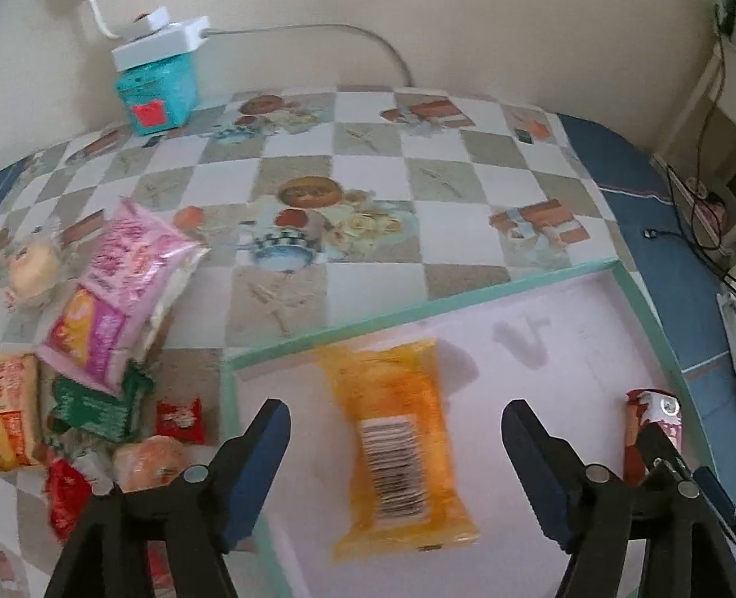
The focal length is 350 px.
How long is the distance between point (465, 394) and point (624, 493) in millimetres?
140

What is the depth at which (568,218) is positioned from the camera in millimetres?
278

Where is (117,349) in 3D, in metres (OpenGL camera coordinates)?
(-0.128, -0.024, -0.141)

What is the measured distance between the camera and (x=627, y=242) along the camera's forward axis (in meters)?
0.275

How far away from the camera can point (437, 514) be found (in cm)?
12.7

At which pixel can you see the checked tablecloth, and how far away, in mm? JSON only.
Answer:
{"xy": [373, 153], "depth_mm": 303}

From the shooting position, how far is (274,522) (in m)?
0.151

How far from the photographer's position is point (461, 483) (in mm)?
167

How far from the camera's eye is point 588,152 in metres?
0.350

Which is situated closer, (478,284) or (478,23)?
(478,284)

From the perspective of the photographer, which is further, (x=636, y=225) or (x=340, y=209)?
(x=636, y=225)

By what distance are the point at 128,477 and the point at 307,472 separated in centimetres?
9.7

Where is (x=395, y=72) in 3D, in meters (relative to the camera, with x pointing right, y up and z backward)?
(0.029, 0.284, -0.366)

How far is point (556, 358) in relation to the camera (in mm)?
208

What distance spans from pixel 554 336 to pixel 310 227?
7.63 inches

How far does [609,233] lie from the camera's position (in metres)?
0.276

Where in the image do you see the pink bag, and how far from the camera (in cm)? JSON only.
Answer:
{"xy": [119, 288], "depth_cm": 14.3}

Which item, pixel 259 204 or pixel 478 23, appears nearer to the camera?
pixel 259 204

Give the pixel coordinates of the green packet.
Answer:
(94,406)

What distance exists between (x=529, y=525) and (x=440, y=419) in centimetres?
9.5
